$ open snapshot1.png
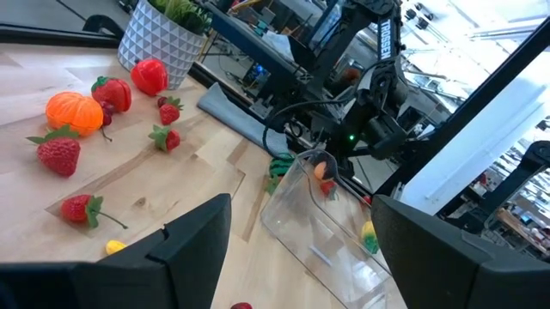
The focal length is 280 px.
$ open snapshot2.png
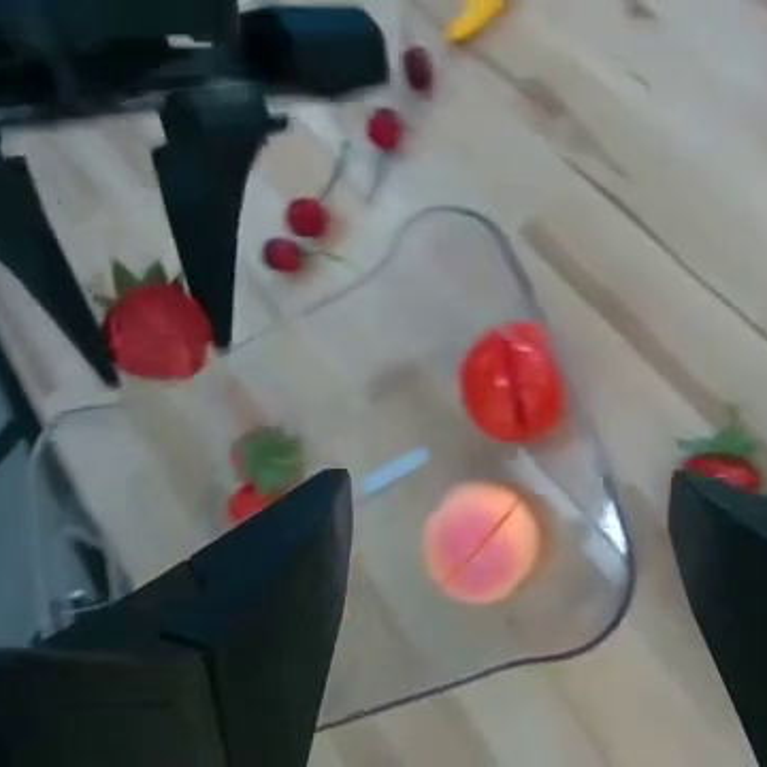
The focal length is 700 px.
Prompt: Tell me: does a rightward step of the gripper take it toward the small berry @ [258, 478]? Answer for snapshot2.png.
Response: no

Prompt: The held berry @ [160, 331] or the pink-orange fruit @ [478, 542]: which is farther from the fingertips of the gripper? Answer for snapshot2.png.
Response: the pink-orange fruit

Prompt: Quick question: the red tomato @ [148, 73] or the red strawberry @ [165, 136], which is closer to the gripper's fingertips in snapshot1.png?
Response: the red strawberry

